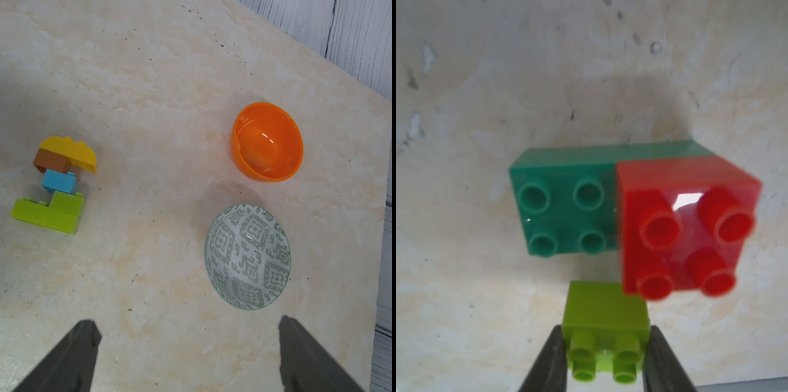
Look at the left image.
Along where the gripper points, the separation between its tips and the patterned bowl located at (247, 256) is 201 millimeters.
